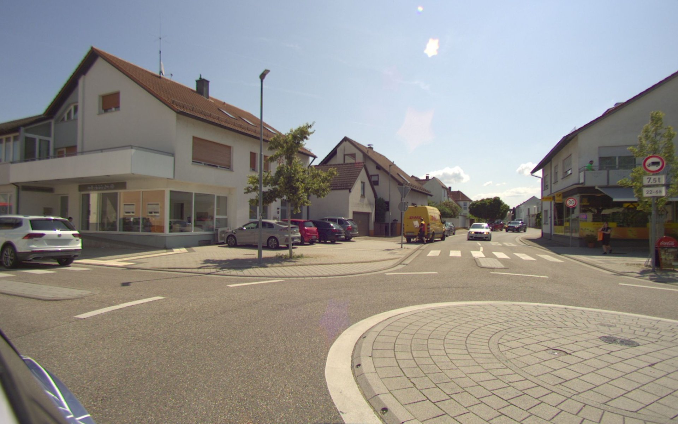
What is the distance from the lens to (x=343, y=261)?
12.8 meters

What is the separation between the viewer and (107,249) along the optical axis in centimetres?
1771

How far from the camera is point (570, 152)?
77.3 feet

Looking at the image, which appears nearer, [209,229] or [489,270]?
[489,270]

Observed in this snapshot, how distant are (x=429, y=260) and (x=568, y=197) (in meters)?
13.1

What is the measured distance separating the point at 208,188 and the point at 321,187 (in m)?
8.77

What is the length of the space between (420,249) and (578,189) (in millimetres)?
10697

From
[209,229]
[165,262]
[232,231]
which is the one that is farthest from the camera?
[209,229]

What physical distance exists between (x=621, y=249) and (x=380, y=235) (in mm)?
17419

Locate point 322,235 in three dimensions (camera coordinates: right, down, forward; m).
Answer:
(-0.70, 1.56, 22.65)

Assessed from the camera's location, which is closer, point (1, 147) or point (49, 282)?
point (49, 282)

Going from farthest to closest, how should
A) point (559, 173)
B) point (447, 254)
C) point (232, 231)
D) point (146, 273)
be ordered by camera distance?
point (559, 173) → point (232, 231) → point (447, 254) → point (146, 273)

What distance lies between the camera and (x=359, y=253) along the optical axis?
1657 cm

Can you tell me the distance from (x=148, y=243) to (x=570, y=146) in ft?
87.4

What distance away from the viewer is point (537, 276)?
9.60 metres

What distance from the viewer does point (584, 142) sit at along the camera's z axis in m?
21.5

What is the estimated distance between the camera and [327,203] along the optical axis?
93.3ft

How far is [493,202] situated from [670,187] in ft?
148

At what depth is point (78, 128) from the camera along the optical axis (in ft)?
69.8

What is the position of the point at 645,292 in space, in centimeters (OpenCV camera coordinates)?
(692, 175, 781)

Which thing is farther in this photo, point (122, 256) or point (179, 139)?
point (179, 139)

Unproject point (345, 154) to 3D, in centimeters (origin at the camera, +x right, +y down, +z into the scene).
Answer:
(122, -578, 3753)

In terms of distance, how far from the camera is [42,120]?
2202 cm
